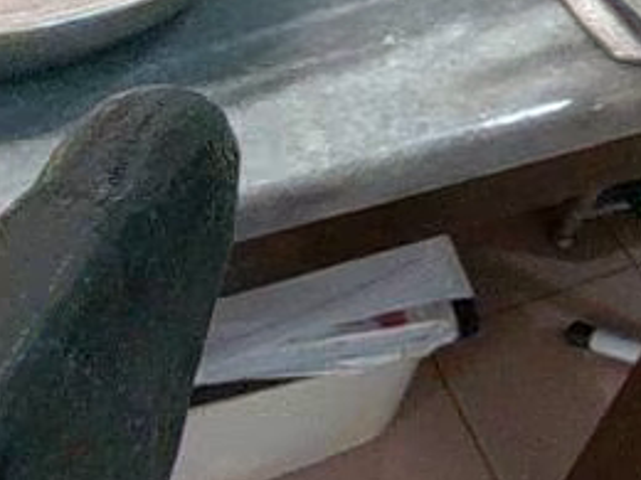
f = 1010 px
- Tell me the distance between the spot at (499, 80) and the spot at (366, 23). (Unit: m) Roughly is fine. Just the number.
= 0.03
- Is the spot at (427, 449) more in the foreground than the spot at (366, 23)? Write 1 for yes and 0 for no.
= 0
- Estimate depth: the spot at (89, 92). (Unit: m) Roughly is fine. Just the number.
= 0.21
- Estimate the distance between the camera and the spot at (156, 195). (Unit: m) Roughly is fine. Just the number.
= 0.08
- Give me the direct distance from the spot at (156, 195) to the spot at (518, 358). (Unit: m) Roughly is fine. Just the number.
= 0.94
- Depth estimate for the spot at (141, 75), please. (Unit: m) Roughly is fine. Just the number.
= 0.21
